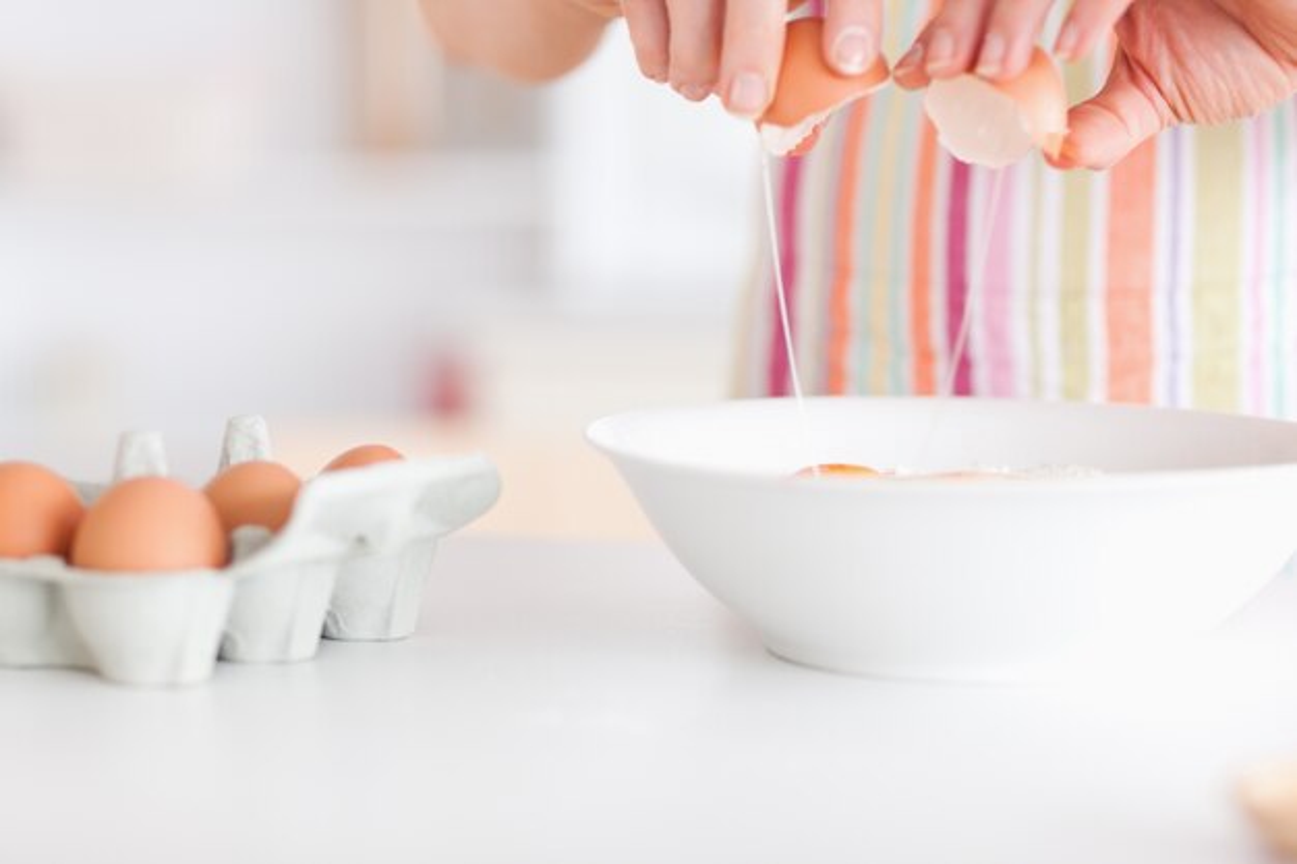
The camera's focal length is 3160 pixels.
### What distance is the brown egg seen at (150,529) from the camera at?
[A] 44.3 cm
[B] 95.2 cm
[B] 95.2 cm

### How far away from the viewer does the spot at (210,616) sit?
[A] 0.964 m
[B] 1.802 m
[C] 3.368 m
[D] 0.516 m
[A] 0.964 m

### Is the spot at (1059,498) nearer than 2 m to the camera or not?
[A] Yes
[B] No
[A] Yes

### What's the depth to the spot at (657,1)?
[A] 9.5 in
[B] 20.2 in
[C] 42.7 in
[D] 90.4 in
[C] 42.7 in

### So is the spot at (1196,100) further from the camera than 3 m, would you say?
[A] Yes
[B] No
[B] No

